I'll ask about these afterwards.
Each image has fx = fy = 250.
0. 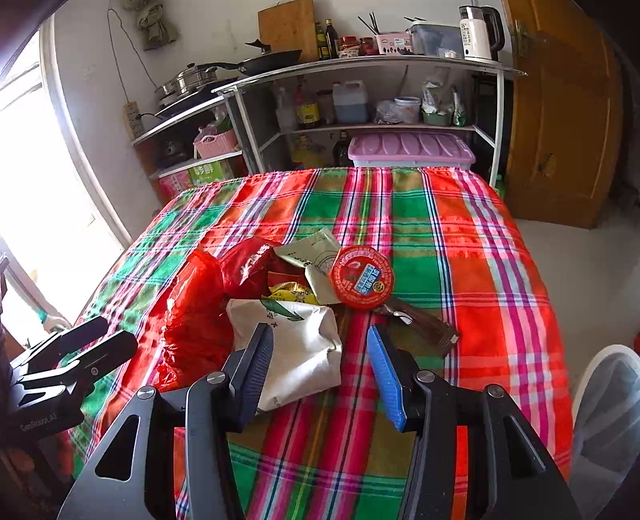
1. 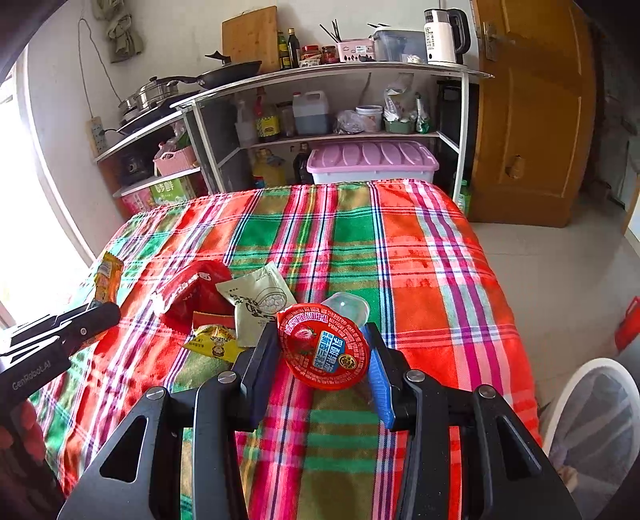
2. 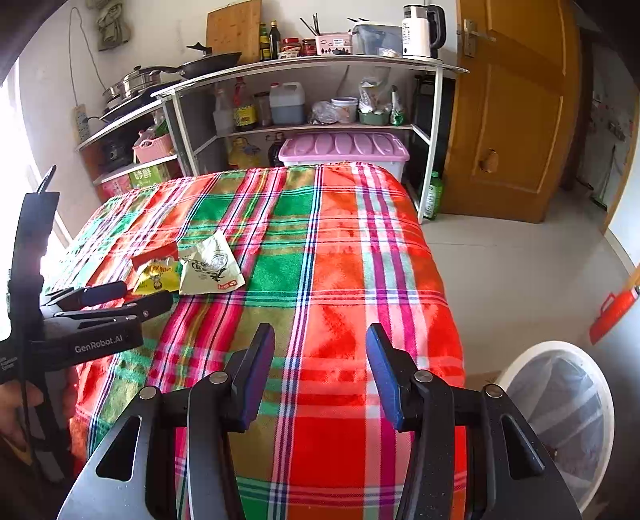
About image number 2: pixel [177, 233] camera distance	26.4cm
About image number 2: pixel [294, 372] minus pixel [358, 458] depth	3.9cm
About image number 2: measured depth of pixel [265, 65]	61.0cm
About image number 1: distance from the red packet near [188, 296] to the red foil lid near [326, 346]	14.2cm
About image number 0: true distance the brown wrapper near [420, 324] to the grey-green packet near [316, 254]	11.0cm
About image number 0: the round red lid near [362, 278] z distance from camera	17.2cm
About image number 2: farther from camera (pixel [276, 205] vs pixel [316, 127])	pixel [316, 127]
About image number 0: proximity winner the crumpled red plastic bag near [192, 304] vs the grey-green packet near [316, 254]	the crumpled red plastic bag
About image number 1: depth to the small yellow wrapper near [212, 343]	15.0cm
